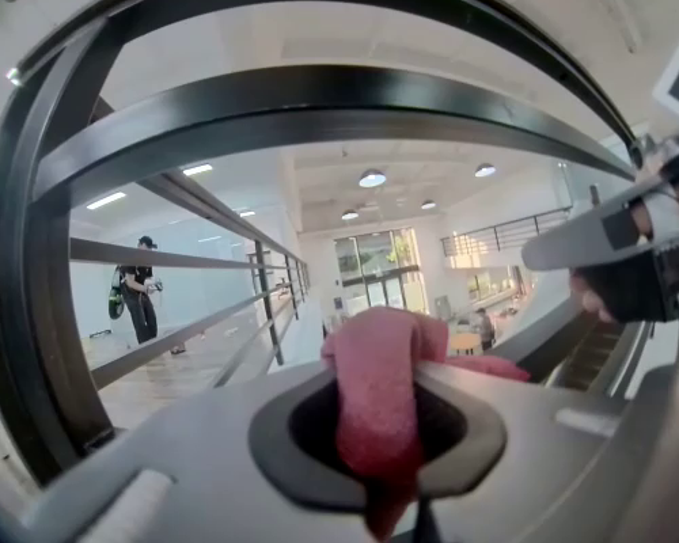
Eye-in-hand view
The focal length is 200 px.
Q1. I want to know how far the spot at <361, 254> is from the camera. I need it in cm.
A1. 738.5

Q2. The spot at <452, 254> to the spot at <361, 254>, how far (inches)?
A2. 131.3

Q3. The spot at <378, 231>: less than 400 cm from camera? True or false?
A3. false

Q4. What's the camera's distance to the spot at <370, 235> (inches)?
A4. 290.6

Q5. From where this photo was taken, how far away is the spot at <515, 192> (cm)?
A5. 413.4

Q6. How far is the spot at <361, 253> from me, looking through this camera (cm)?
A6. 738.8

